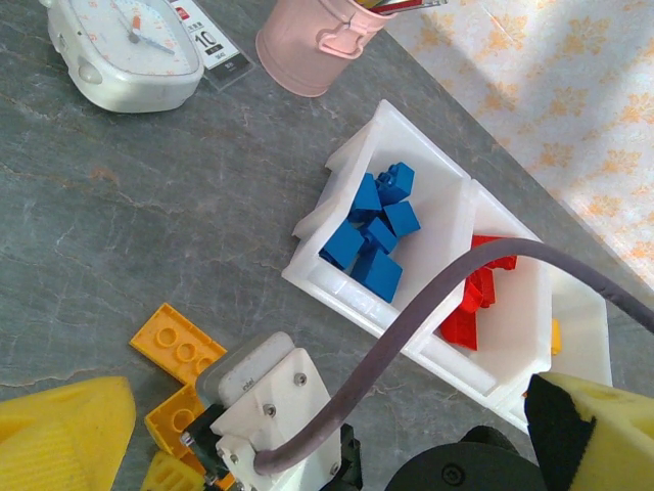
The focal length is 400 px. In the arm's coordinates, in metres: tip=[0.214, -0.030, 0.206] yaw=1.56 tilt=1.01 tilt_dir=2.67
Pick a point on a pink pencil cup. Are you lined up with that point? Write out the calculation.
Pink pencil cup: pixel (310, 38)
Spot straight below the gripper: (151, 411)
Gap right in the image ≈ 0.078 m
Gap up in the image ≈ 0.309 m
Image right, in the arm's axes = (cos(yaw), sin(yaw)) = (cos(1.56), sin(1.56)) = (0.011, 1.000)
Image up, in the arm's axes = (-sin(yaw), cos(yaw)) = (-1.000, 0.011)
Move = gap right × image right + gap up × image up = 0.078 × (0.011, 1.000) + 0.309 × (-1.000, 0.011) = (-0.308, 0.081) m
New position = tip + move = (0.214, -0.030) + (-0.308, 0.081) = (-0.094, 0.051) m
Length of the move = √((-0.308)² + 0.081²) = 0.318 m
Lined up (within 0.02 m)? 0.318 ≥ 0.02, so no
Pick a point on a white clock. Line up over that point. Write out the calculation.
White clock: pixel (130, 55)
Spot straight below the gripper: (151, 411)
Gap right in the image ≈ -0.054 m
Gap up in the image ≈ 0.230 m
Image right, in the arm's axes = (cos(yaw), sin(yaw)) = (cos(1.56), sin(1.56)) = (0.011, 1.000)
Image up, in the arm's axes = (-sin(yaw), cos(yaw)) = (-1.000, 0.011)
Move = gap right × image right + gap up × image up = -0.054 × (0.011, 1.000) + 0.230 × (-1.000, 0.011) = (-0.231, -0.051) m
New position = tip + move = (0.214, -0.030) + (-0.231, -0.051) = (-0.017, -0.081) m
Length of the move = √((-0.231)² + (-0.051)²) = 0.237 m
Lined up before moving (within 0.02 m)? 0.237 ≥ 0.02, so no
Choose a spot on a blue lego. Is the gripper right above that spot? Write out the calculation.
Blue lego: pixel (393, 183)
Spot straight below the gripper: (151, 411)
Gap right in the image ≈ 0.180 m
Gap up in the image ≈ 0.199 m
Image right, in the arm's axes = (cos(yaw), sin(yaw)) = (cos(1.56), sin(1.56)) = (0.011, 1.000)
Image up, in the arm's axes = (-sin(yaw), cos(yaw)) = (-1.000, 0.011)
Move = gap right × image right + gap up × image up = 0.180 × (0.011, 1.000) + 0.199 × (-1.000, 0.011) = (-0.197, 0.182) m
New position = tip + move = (0.214, -0.030) + (-0.197, 0.182) = (0.017, 0.152) m
Length of the move = √((-0.197)² + 0.182²) = 0.268 m
Lined up (within 0.02 m)? 0.268 ≥ 0.02, so no
